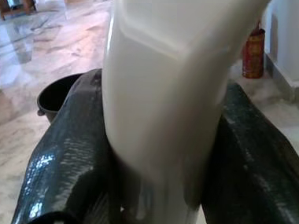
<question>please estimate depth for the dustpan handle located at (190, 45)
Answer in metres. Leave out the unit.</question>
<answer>0.073</answer>
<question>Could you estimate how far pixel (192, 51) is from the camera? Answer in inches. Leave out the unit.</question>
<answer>2.9</answer>
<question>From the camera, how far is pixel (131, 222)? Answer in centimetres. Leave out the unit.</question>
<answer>7.1</answer>
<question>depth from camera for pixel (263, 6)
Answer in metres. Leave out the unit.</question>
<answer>0.072</answer>
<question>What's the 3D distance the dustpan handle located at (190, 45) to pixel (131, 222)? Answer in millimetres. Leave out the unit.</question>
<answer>42</answer>
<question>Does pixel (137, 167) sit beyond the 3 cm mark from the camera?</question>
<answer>yes</answer>
